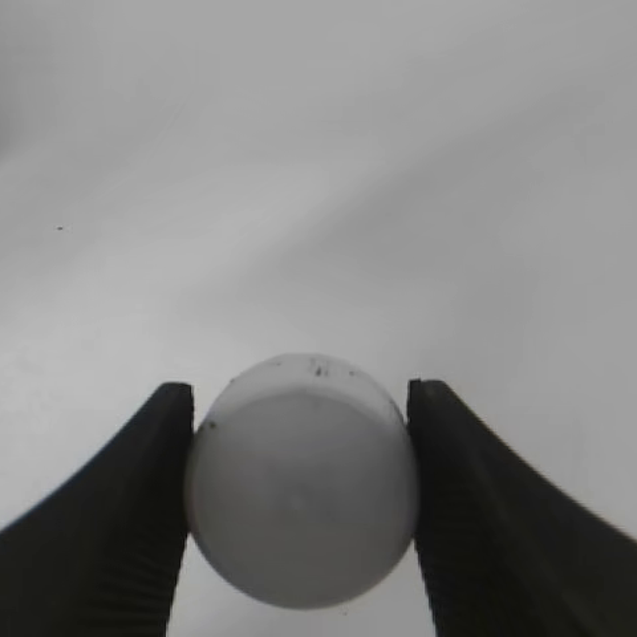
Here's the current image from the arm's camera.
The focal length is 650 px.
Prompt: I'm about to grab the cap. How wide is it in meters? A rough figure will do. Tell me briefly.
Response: 0.04m, roughly.

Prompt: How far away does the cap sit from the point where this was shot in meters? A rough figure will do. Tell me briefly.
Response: About 0.11m from the camera.

